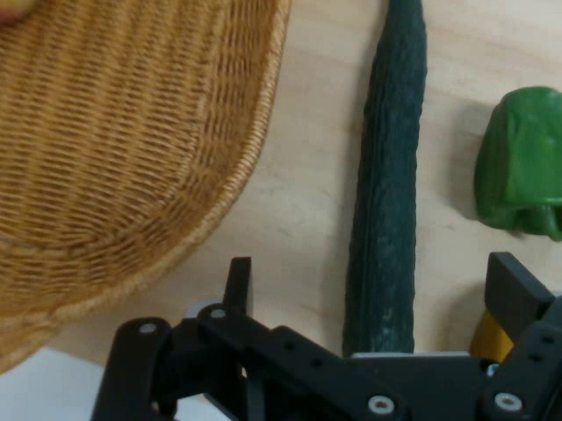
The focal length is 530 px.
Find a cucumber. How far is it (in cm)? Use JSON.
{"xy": [379, 287], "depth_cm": 27.3}
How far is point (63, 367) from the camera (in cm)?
28.7
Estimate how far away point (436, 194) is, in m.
0.317
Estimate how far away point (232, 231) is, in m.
0.307
